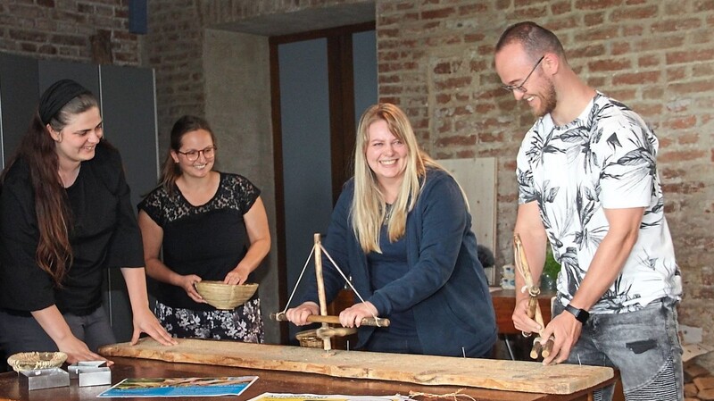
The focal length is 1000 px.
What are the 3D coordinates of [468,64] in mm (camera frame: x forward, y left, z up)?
(5699, -632, 771)

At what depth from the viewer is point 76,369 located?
9.82 feet

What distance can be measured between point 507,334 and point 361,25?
94.3 inches

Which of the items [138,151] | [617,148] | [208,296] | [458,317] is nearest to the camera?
[617,148]

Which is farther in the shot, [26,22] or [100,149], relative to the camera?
[26,22]

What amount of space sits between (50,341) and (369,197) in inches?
46.5

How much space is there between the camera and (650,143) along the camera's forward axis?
2732 mm

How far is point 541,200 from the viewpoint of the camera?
2957 millimetres

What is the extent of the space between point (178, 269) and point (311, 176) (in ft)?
9.15

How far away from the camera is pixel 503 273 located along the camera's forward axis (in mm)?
5477

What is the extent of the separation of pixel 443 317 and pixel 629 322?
2.13ft

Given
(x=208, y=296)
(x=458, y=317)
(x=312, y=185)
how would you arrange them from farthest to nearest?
(x=312, y=185), (x=208, y=296), (x=458, y=317)

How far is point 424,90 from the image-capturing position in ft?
19.2

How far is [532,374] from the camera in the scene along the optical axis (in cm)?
253

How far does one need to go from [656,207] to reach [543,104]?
0.43m

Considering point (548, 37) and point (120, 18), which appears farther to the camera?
point (120, 18)

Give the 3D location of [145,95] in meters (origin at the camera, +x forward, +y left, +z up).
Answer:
(5.94, 1.26, 0.62)

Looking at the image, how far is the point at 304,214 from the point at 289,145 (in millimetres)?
511

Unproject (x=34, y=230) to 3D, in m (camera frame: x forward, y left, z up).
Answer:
(3.32, 1.07, -0.10)

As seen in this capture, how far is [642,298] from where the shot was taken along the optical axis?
2760 millimetres

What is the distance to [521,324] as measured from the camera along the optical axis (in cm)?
280

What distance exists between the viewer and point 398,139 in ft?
10.7

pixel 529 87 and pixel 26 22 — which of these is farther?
pixel 26 22
